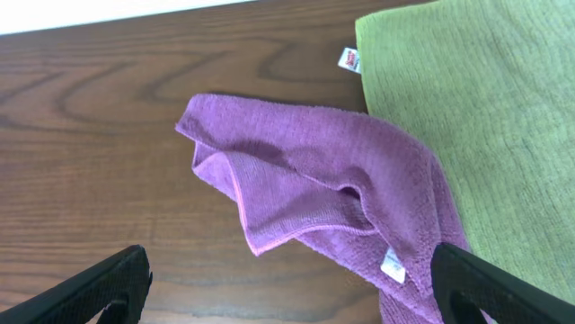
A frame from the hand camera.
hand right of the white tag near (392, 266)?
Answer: no
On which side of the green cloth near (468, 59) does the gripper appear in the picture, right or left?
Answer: left
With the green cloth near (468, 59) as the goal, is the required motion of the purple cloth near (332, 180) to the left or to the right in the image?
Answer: right
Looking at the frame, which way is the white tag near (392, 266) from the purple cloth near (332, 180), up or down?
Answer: down
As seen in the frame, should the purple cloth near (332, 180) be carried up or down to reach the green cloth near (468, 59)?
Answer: up
